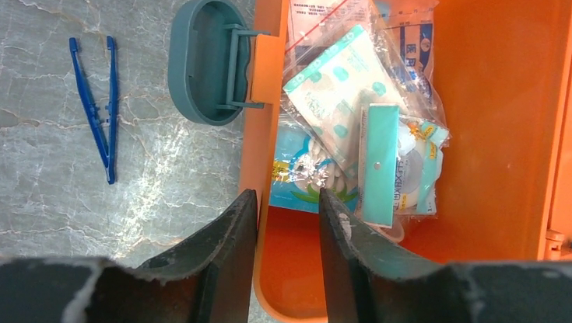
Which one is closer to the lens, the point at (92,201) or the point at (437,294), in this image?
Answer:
the point at (437,294)
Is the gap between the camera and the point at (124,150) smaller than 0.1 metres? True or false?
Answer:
false
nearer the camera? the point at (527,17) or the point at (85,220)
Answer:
the point at (527,17)
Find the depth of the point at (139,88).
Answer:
0.253 metres
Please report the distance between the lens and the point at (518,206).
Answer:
0.181 metres
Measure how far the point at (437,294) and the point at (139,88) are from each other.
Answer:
0.259 metres
